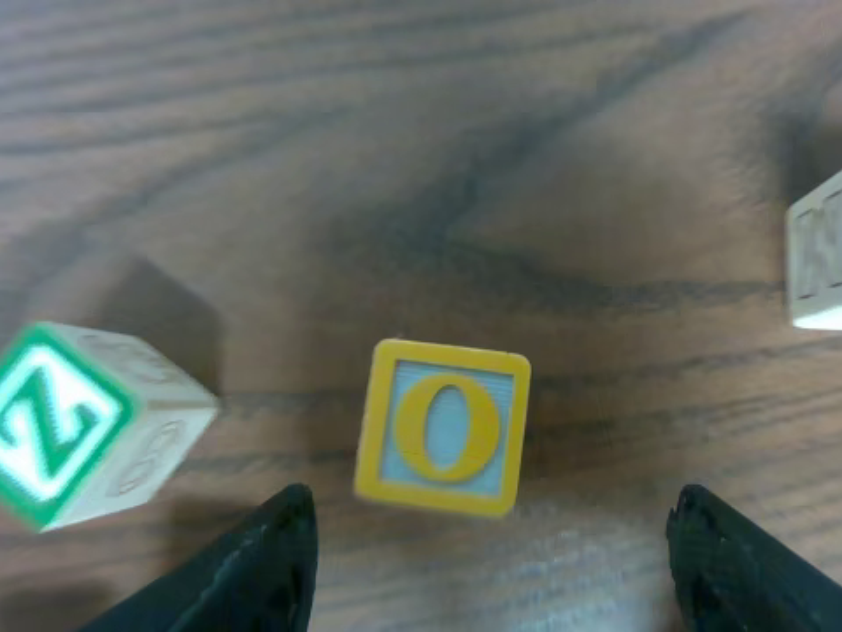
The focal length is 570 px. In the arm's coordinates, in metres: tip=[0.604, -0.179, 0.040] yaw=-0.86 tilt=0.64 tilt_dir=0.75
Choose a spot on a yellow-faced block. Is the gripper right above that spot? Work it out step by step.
Yellow-faced block: pixel (439, 459)
Spot straight below the gripper: (484, 510)
Gap right in the picture ≈ -0.009 m
Gap up in the picture ≈ 0.009 m
Picture right, in the arm's axes = (cos(yaw), sin(yaw)) = (cos(-0.86), sin(-0.86)) = (0.652, -0.758)
Picture up, in the arm's axes = (-sin(yaw), cos(yaw)) = (0.758, 0.652)
Move = gap right · picture right + gap up · picture up = -0.009 · (0.652, -0.758) + 0.009 · (0.758, 0.652) = (0.001, 0.013) m
New position = tip + move = (0.604, -0.179) + (0.001, 0.013) = (0.605, -0.166) m
Distance to move = √(0.001² + 0.013²) = 0.013 m
Lined up (within 0.02 m)? 0.013 < 0.02, so yes
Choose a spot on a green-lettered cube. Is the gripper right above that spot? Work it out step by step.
Green-lettered cube: pixel (76, 429)
Spot straight below the gripper: (484, 510)
Gap right in the picture ≈ -0.079 m
Gap up in the picture ≈ 0.014 m
Picture right, in the arm's axes = (cos(yaw), sin(yaw)) = (cos(-0.86), sin(-0.86)) = (0.652, -0.758)
Picture up, in the arm's axes = (-sin(yaw), cos(yaw)) = (0.758, 0.652)
Move = gap right · picture right + gap up · picture up = -0.079 · (0.652, -0.758) + 0.014 · (0.758, 0.652) = (-0.041, 0.069) m
New position = tip + move = (0.604, -0.179) + (-0.041, 0.069) = (0.563, -0.110) m
Distance to move = √((-0.041)² + 0.069²) = 0.080 m
Lined up (within 0.02 m)? 0.080 ≥ 0.02, so no
